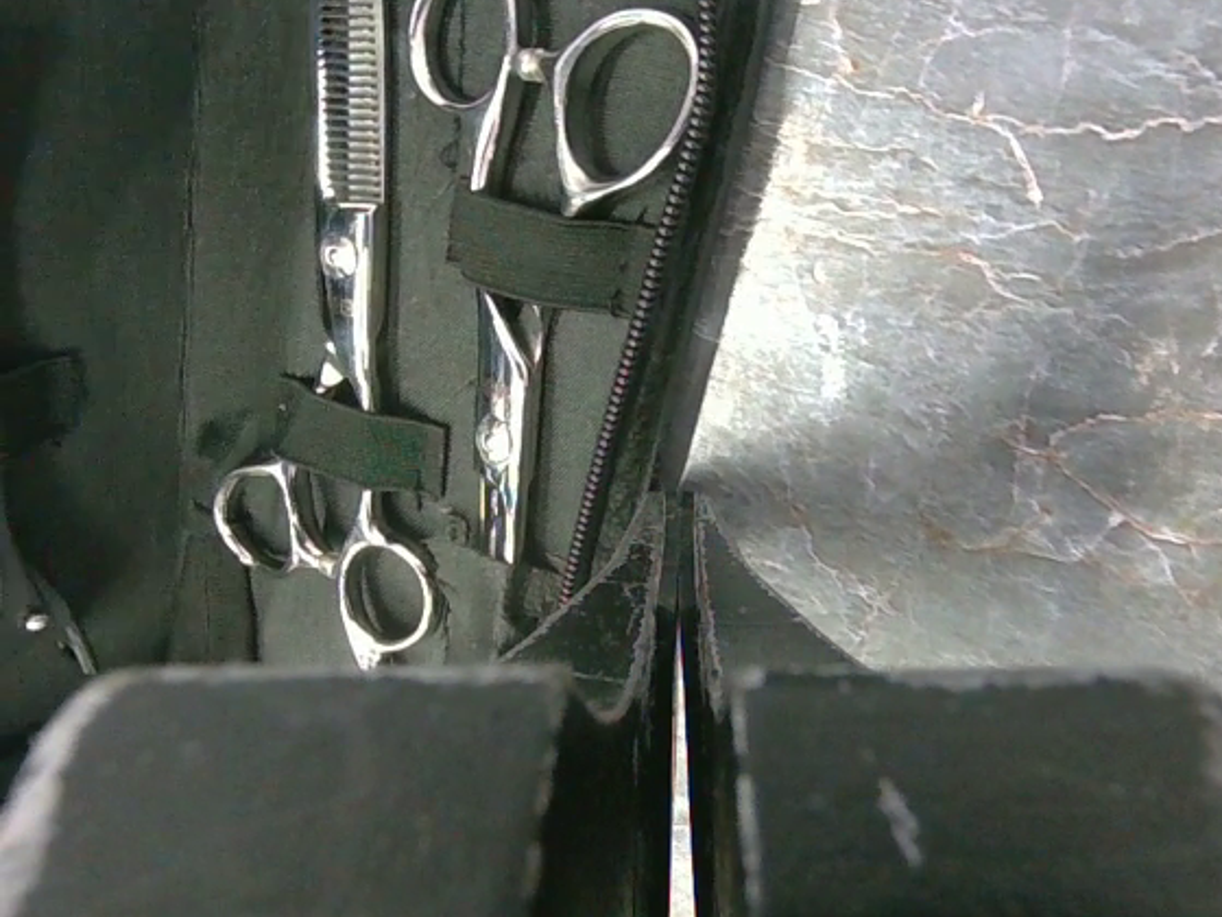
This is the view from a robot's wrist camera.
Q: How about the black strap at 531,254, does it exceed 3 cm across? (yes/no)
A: no
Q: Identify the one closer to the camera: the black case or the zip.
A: the zip
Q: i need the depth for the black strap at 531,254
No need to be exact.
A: ~15 cm
